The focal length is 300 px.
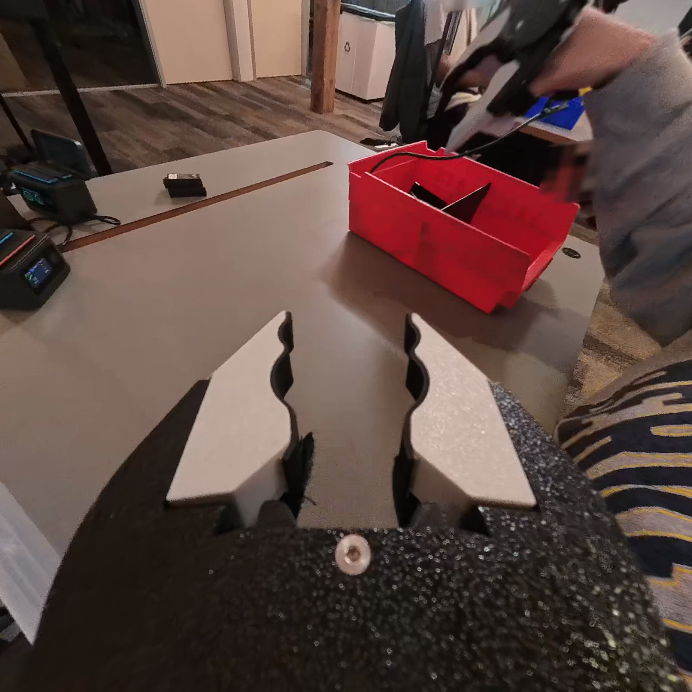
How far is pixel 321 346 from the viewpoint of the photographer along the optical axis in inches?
13.57

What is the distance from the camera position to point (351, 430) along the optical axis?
285mm

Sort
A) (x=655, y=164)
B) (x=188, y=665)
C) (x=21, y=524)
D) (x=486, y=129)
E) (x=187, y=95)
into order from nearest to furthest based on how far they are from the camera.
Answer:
(x=188, y=665)
(x=21, y=524)
(x=655, y=164)
(x=486, y=129)
(x=187, y=95)

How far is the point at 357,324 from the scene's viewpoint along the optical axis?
14.76 inches

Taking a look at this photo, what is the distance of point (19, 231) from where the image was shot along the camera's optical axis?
327 millimetres

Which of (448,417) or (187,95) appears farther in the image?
(187,95)

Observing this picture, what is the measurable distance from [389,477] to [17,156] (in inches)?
111.95

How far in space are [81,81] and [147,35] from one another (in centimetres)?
74.6

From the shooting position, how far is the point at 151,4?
280.5cm

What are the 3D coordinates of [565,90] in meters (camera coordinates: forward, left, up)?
(0.306, -0.226, 0.262)

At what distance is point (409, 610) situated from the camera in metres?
0.044

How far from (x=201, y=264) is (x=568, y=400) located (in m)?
1.429

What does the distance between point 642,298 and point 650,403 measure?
16.8 cm

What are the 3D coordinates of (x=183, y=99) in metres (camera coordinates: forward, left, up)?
(3.014, 1.602, 2.432)

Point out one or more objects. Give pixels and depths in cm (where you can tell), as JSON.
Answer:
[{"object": "cable", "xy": [398, 153]}, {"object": "small black block", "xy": [185, 185], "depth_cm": 49.9}, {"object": "black divider", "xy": [467, 205], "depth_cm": 47.0}, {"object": "bin", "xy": [418, 234], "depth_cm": 41.6}, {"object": "grey sleeve", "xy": [651, 199], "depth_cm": 28.4}]

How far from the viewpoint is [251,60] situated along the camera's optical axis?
3689mm

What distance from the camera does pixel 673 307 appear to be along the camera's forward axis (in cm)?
30.0

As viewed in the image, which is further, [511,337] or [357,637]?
[511,337]
